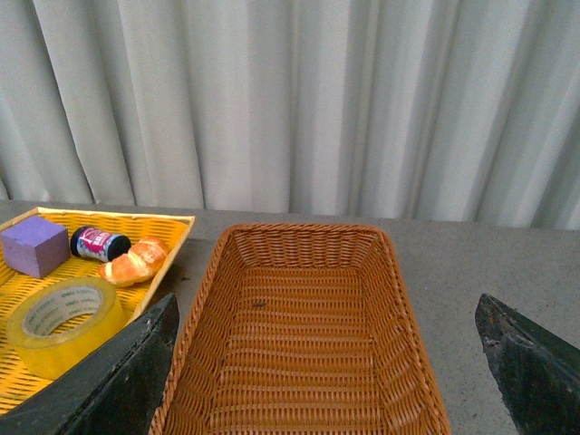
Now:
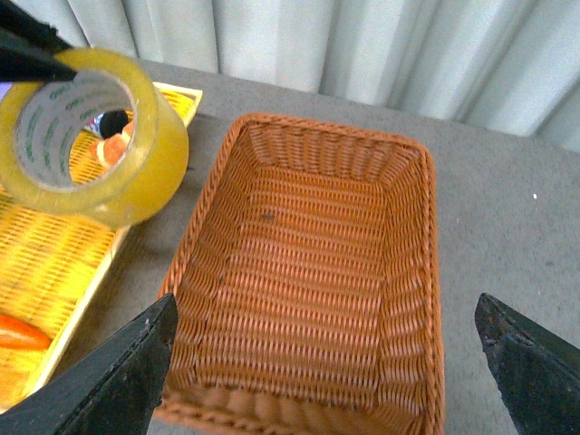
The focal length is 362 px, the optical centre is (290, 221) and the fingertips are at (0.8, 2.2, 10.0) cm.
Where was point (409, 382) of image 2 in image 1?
[413, 418]
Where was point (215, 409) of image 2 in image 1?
out of view
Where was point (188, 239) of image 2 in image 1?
[191, 320]
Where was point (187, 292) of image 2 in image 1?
[192, 368]
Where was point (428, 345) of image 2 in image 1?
[420, 374]
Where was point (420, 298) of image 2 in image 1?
[404, 340]
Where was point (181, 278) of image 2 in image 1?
[187, 353]
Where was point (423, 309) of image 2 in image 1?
[409, 347]
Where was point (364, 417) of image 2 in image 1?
out of view
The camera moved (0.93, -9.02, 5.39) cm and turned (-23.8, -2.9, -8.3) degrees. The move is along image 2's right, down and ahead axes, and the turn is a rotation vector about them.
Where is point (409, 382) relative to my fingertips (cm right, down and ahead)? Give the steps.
In image 1: (413, 418)
Lens distortion: small
Corrected for the turn = (413, 418) rotated by (23.8, 2.9, 8.3) degrees = (400, 268)
Shift in y = 268 − 382 = -114 px
Pixels from centre = 268 − 221 = 47 px
Depth = (focal length × move down − pixels from centre × move ahead) / shift = (362 × (-9.02) − 47 × 5.39) / (-114) = (-3265.24 − 253.33) / (-114) = -3518.57 / (-114) = 30.9 cm
Right of the camera ≈ 10.2 cm
Down from the camera ≈ 13.9 cm
From the fingertips = (right, down, depth) − fingertips = (10.2, 13.9, 30.9) − (0.8, 2.2, 10.0) = (9.4, 11.7, 20.9) cm
If I closed now, would that point be between the fingertips? no
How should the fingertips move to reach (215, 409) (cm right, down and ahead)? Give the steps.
In image 1: out of view, so can't triangulate
Depth ≈ 26.6 cm
Right of the camera = (x − centre x) × depth / focal length = (215 − 290) × 26.6 / 362 = -5.5 cm
Down from the camera = (y − centre y) × depth / focal length = (409 − 221) × 26.6 / 362 = 13.8 cm
From the fingertips = (right, down, depth) − fingertips = (-5.5, 13.8, 26.6) − (0.8, 2.2, 10.0) = (-6.3, 11.6, 16.6) cm
If I closed now, would that point be between the fingertips? no
